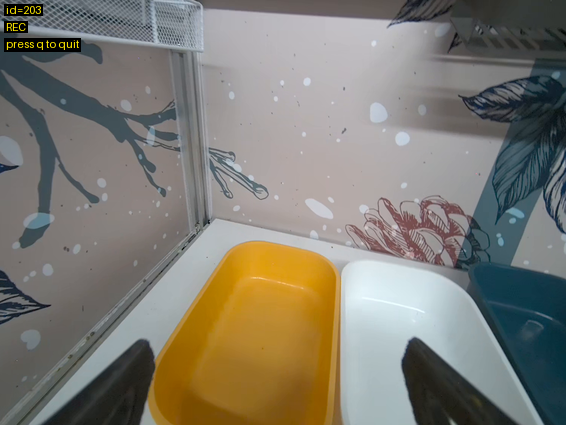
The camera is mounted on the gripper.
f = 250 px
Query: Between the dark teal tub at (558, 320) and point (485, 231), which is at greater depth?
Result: Point (485, 231).
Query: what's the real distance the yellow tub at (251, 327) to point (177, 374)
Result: 4.3 inches.
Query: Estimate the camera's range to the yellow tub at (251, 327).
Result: 13.9 inches.
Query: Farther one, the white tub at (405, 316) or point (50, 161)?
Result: The white tub at (405, 316).
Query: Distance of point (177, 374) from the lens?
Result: 10.6 inches.
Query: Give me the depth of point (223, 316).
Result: 14.2 inches.
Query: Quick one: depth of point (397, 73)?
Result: 16.3 inches.
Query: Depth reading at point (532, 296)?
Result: 15.4 inches.
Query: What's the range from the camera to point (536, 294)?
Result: 15.3 inches.
